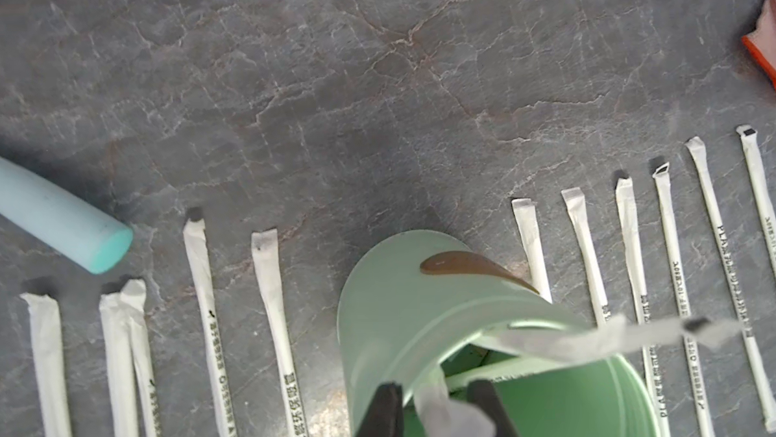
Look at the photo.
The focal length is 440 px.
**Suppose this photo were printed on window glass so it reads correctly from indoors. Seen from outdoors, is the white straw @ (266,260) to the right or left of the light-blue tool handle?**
left

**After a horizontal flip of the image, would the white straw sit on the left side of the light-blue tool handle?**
yes

